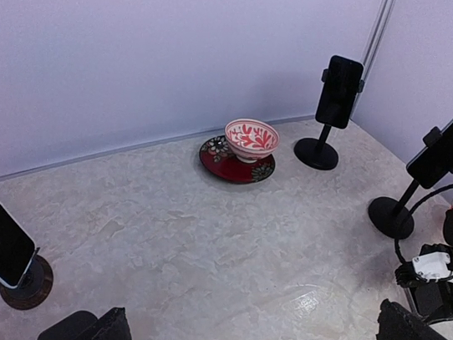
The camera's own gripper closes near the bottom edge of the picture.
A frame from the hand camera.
* **the phone stand seen at (x=27, y=296) distance along gripper axis:** 14cm.
* **sideways alignment to the phone stand seen at (x=27, y=296):** Left 31cm.
